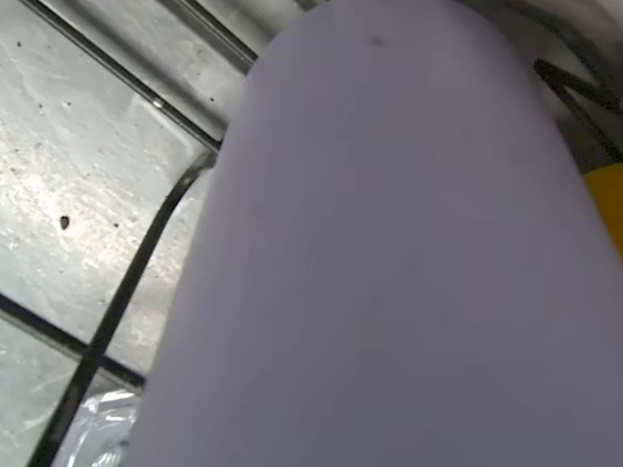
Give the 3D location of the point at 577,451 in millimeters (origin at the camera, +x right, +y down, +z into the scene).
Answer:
(28, 21, 57)

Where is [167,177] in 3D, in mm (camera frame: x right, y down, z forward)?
(-45, -18, 185)

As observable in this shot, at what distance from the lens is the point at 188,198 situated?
188mm

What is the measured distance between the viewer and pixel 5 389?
8.47 inches

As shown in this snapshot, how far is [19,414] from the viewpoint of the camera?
8.65 inches

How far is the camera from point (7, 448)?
22.6 cm

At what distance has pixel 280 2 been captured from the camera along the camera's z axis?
16.3 cm

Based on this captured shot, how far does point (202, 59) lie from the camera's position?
0.17 meters

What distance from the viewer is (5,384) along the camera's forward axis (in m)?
0.21

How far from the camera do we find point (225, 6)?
16.3 cm

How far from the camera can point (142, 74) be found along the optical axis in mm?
170

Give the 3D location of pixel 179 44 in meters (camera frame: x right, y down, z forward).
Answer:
(-0.039, -0.054, 0.167)
